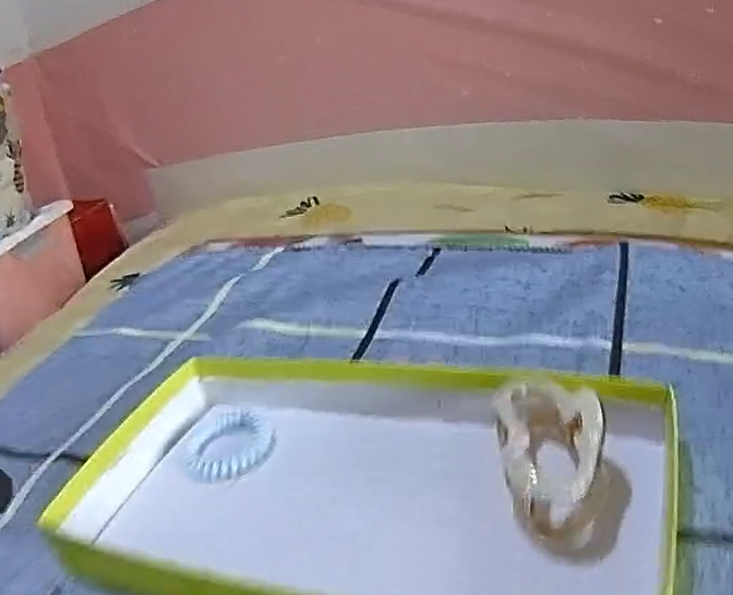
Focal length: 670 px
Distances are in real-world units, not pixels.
As the crow flies, the spot at pixel (338, 40) to the spot at pixel (368, 62) is 0.09 metres.
The z-distance from the camera to the spot at pixel (158, 199) is 1.88 metres.
The range from the camera to the spot at pixel (368, 62) is 1.47 metres.
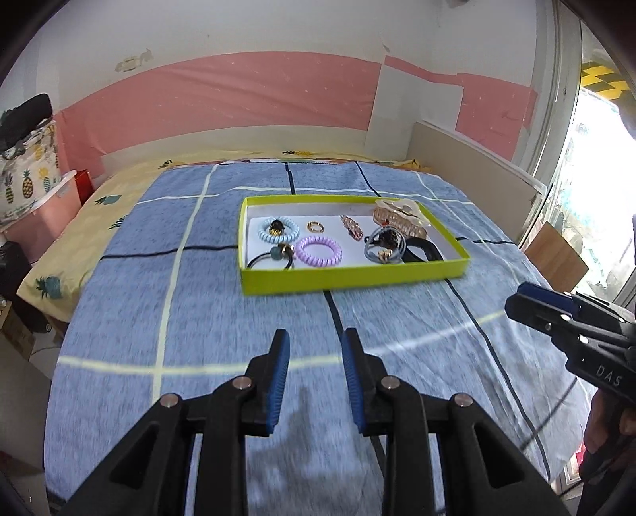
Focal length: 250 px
As the crow flies, the spot at pixel (439, 105) to the spot at pixel (196, 399) is 1.62 metres.
The z-distance from the camera to the spot at pixel (439, 105) is 1.05 metres.
The range from the camera to the spot at pixel (129, 161) is 1.09 metres.
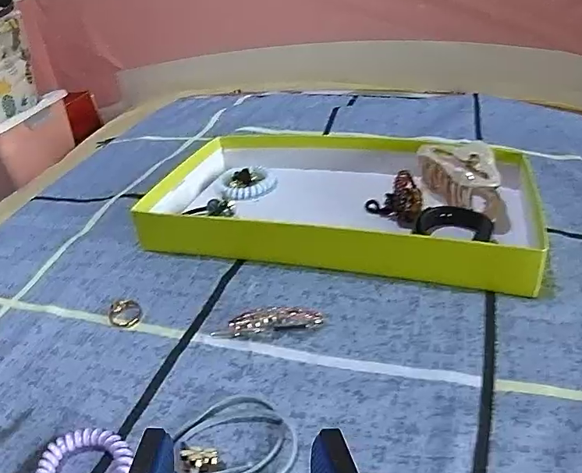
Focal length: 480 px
As the crow flies, the spot at pixel (72, 108) to the spot at pixel (110, 30) is 0.36 metres.
The z-distance from the camera to the spot at pixel (188, 358) is 0.25 metres.
The range from the camera to the spot at pixel (72, 108) is 1.63 metres.
